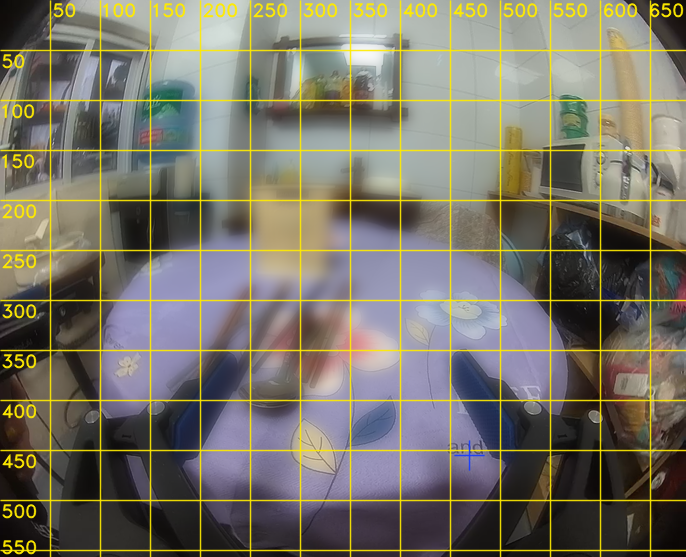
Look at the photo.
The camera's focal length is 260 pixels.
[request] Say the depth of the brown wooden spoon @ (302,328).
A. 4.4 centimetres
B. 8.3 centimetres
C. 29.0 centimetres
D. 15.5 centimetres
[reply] C
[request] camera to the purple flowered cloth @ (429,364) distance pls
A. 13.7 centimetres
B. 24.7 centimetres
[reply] B
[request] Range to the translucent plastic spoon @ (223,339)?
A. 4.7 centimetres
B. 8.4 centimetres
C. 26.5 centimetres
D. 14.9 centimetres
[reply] C
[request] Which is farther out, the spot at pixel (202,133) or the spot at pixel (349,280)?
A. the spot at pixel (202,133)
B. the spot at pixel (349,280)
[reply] A
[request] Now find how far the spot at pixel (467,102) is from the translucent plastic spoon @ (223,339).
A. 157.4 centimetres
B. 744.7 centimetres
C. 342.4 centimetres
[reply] A
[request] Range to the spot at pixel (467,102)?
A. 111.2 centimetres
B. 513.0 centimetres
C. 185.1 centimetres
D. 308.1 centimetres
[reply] A
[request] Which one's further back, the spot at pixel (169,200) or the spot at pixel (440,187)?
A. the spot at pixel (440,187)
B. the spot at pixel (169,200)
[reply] A
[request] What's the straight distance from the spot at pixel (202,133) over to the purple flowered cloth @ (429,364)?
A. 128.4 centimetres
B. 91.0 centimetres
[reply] A
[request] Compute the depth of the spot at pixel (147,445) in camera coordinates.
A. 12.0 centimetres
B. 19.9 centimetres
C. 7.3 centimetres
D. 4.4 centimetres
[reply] D
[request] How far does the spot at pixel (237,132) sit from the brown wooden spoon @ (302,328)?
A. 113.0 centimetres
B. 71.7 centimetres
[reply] A
